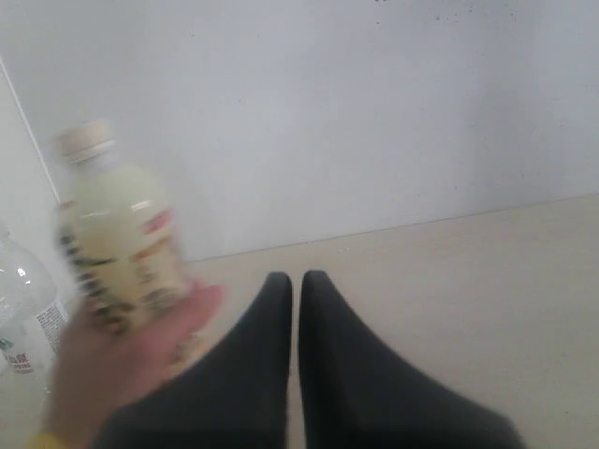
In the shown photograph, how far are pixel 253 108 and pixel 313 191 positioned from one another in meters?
0.148

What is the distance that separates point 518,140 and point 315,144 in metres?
0.278

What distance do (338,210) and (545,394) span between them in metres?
0.376

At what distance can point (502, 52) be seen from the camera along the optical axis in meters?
0.597

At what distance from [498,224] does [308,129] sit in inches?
11.60

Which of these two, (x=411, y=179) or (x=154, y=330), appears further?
(x=411, y=179)

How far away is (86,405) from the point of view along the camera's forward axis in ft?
0.826

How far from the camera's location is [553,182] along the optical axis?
0.657 m

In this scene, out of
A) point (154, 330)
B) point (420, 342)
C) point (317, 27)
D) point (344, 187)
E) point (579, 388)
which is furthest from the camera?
point (344, 187)

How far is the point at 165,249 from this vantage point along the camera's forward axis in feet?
0.929

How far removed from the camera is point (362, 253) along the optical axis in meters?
0.651

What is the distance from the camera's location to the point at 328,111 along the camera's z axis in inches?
25.12

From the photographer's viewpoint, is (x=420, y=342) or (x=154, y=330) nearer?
(x=154, y=330)

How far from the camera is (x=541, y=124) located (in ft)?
2.063

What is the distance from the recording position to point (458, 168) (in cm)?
66.0

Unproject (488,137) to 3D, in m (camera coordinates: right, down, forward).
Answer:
(0.263, -0.092, 0.641)

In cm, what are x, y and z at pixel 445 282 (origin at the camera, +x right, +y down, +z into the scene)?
(17.3, 9.3, 54.3)

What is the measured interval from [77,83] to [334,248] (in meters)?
0.433

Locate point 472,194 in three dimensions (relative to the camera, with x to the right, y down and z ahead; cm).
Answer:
(25.3, -1.4, 67.2)

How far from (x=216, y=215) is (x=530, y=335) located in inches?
17.73

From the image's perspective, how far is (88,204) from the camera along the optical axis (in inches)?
10.65

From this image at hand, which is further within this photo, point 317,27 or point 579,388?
point 317,27

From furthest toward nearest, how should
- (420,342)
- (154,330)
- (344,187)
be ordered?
1. (344,187)
2. (420,342)
3. (154,330)
